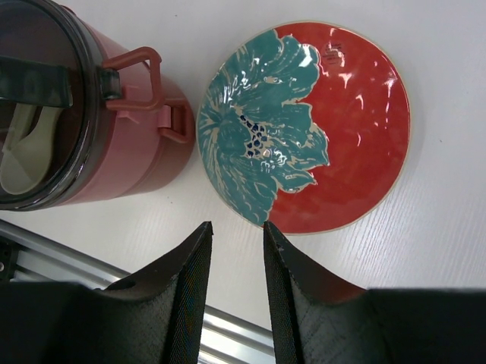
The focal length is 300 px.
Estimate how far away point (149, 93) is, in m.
0.219
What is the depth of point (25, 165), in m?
0.199
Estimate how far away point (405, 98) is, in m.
0.275
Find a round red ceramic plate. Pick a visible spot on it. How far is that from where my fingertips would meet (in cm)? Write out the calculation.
Where the fingertips would meet: at (235, 225), depth ~ 14.9 cm
Round red ceramic plate: at (304, 115), depth ~ 31.3 cm
Ahead = object depth - fingertip depth = 31.3 - 14.9 = 16.4 cm
Right of the fingertips ~ 6.9 cm
Down from the fingertips ~ -9.3 cm
Distance = sqrt(ahead**2 + right**2 + down**2) = sqrt(16.4**2 + 6.9**2 + (-9.3)**2) = 20.1 cm
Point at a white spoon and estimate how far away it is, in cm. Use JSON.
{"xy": [26, 163], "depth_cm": 20.0}
